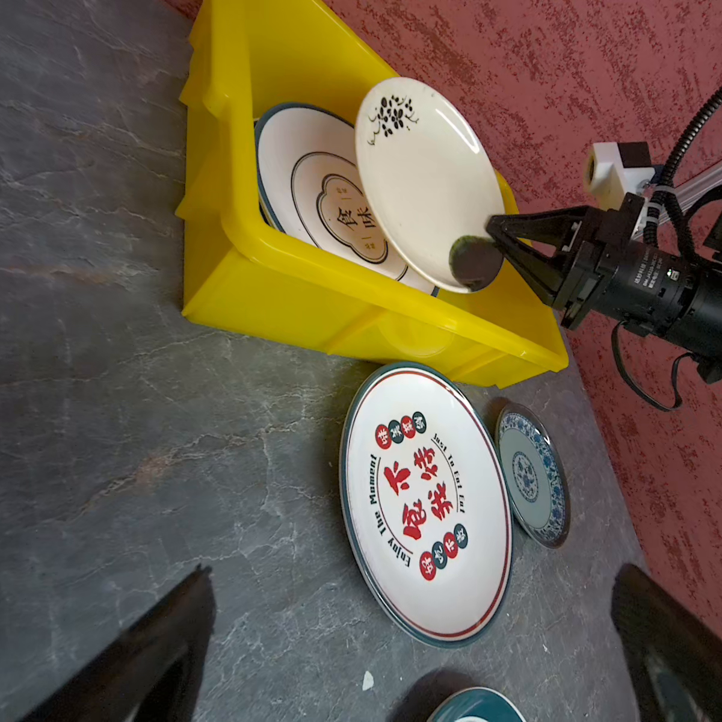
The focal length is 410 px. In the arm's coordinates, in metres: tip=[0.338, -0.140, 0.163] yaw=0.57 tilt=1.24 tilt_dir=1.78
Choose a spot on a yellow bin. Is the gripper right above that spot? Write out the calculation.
Yellow bin: at (342, 305)
Where the gripper would land: (161, 635)
Error right in the image ≈ 0.026 m
Error up in the image ≈ 0.156 m
Image right, in the arm's axes = (cos(yaw), sin(yaw)) = (cos(0.57), sin(0.57)) = (0.842, 0.540)
Image up, in the arm's axes = (-sin(yaw), cos(yaw)) = (-0.540, 0.842)
Move = error right · image right + error up · image up = 0.026 · (0.842, 0.540) + 0.156 · (-0.540, 0.842) = (-0.062, 0.145) m
Target = tip + move = (0.338, -0.140) + (-0.062, 0.145) = (0.276, 0.005) m
Length of the move = √((-0.062)² + 0.145²) = 0.158 m
Lined up (within 0.02 m)? 0.158 ≥ 0.02, so no
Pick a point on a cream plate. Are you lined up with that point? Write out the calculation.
Cream plate: at (427, 176)
Where the gripper would land: (161, 635)
Error right in the image ≈ 0.059 m
Error up in the image ≈ 0.271 m
Image right, in the arm's axes = (cos(yaw), sin(yaw)) = (cos(0.57), sin(0.57)) = (0.842, 0.540)
Image up, in the arm's axes = (-sin(yaw), cos(yaw)) = (-0.540, 0.842)
Move = error right · image right + error up · image up = 0.059 · (0.842, 0.540) + 0.271 · (-0.540, 0.842) = (-0.097, 0.260) m
Target = tip + move = (0.338, -0.140) + (-0.097, 0.260) = (0.241, 0.120) m
Length of the move = √((-0.097)² + 0.260²) = 0.278 m
Lined up (within 0.02 m)? 0.278 ≥ 0.02, so no
